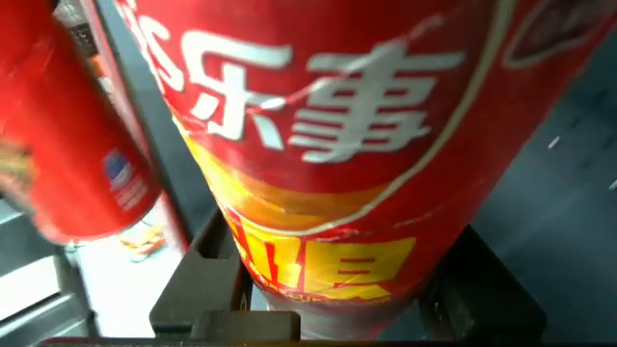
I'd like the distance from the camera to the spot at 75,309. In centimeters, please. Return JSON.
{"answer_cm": 33.8}
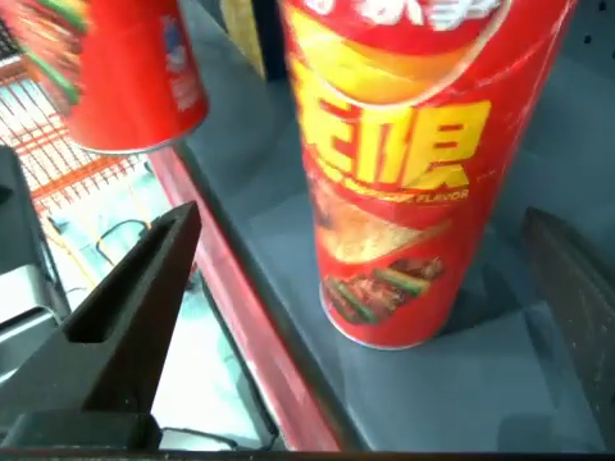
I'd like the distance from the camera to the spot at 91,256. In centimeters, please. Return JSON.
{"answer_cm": 136.2}
